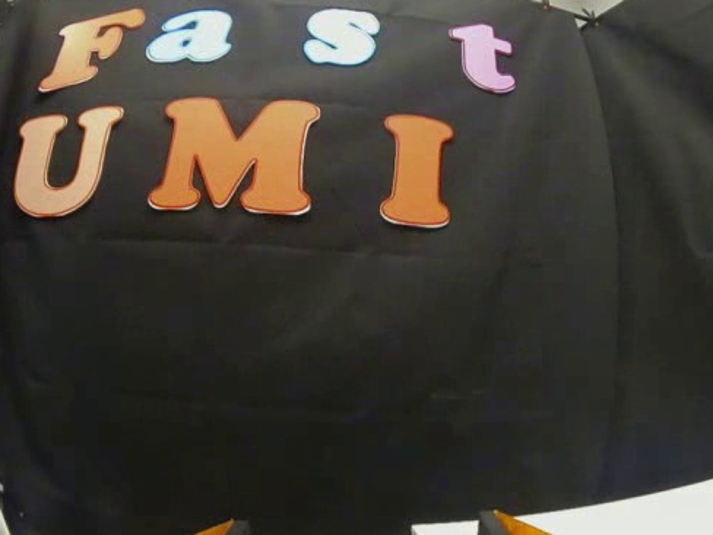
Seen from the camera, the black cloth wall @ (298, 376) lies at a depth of 41.4 inches.
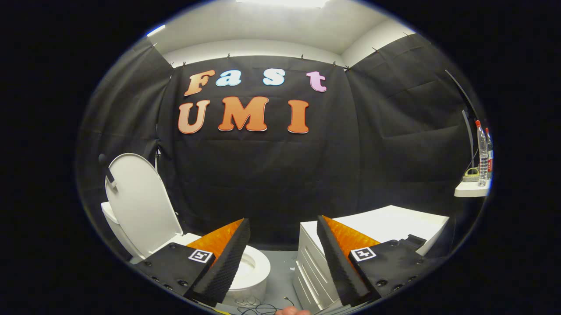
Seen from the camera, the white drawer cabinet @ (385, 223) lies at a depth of 17.2 inches.
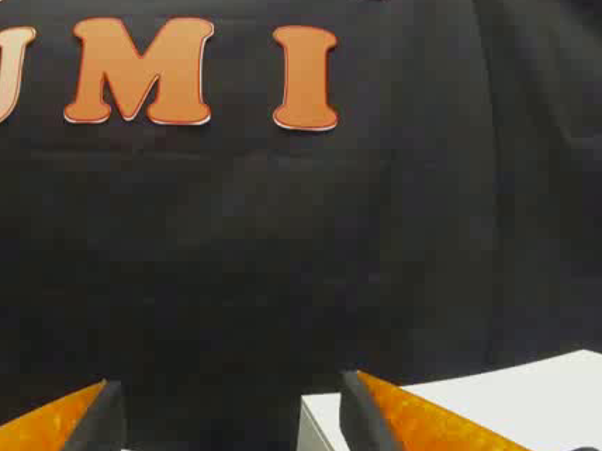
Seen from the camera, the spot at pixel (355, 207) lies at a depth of 47.1 inches.
